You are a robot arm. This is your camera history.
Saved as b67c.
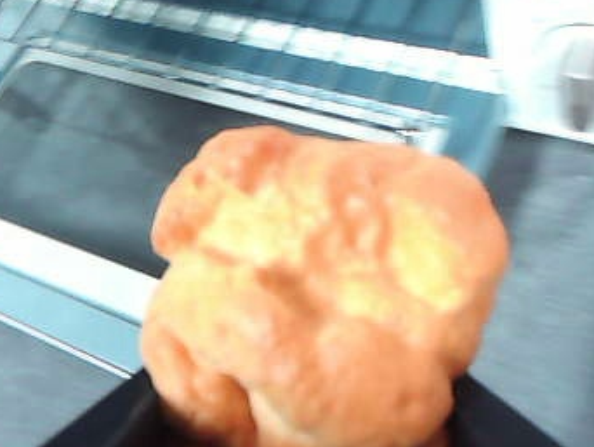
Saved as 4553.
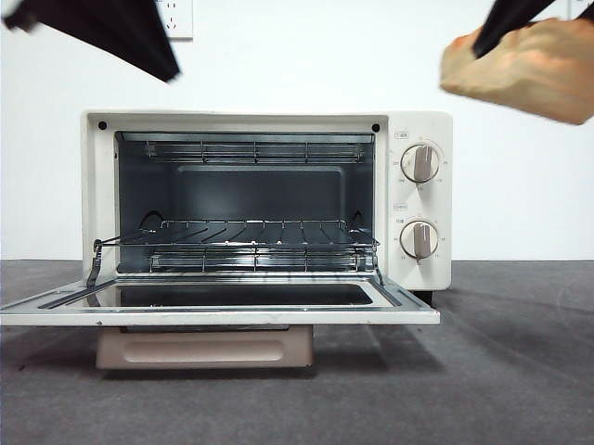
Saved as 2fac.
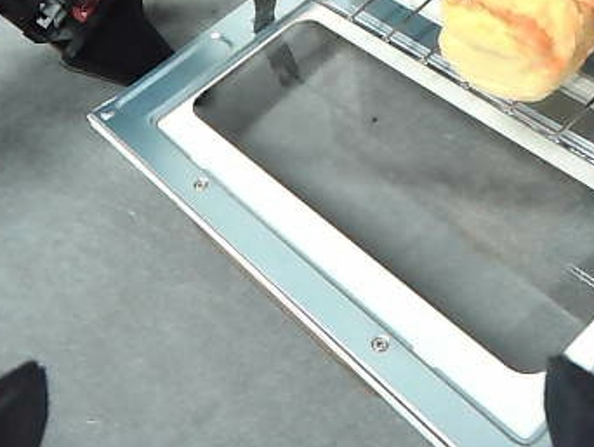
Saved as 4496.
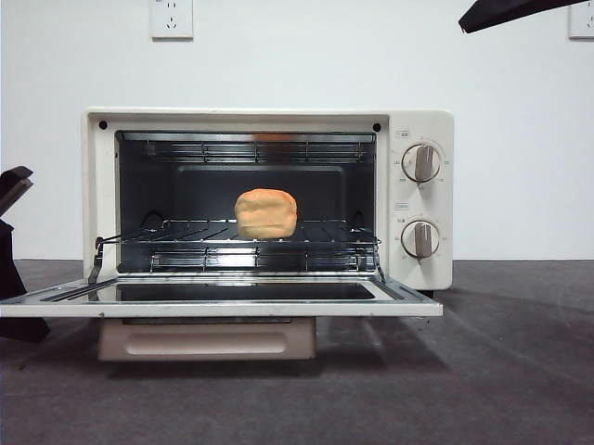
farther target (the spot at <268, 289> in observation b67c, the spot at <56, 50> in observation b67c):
the spot at <56, 50> in observation b67c
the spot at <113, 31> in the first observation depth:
43.5 centimetres
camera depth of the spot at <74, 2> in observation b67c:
42.7 centimetres
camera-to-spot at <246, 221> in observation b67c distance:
9.8 centimetres
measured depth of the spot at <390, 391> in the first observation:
9.0 centimetres
